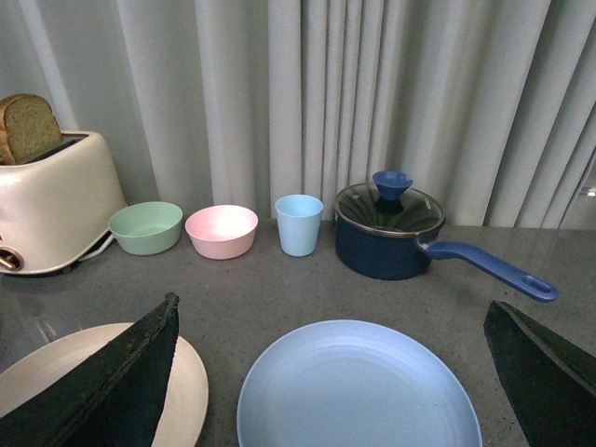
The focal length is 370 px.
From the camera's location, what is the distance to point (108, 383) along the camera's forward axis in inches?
2.70

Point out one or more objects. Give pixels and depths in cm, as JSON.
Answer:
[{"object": "cream plate", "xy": [187, 392], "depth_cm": 35.9}, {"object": "blue plate", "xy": [358, 392], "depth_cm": 38.4}]

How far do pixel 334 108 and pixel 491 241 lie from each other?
1.191 feet

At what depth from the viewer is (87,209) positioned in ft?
1.89

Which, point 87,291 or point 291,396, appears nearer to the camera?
point 291,396

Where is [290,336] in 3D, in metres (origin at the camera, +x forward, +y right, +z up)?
(0.413, -0.009, -0.121)

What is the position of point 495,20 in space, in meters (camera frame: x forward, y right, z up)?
(0.538, 0.290, 0.304)

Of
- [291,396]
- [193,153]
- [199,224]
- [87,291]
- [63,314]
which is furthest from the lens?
[193,153]

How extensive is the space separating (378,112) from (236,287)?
0.36 m

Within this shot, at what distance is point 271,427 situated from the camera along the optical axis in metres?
0.34

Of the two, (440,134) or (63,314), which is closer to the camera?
(63,314)

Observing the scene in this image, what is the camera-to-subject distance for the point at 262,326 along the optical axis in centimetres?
46.9

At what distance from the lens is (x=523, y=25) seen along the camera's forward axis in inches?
20.09

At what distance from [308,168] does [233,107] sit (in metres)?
0.16

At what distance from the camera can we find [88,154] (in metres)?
0.58

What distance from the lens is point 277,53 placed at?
0.55 m

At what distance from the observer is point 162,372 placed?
0.09 metres

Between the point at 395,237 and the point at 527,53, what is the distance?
0.32 metres
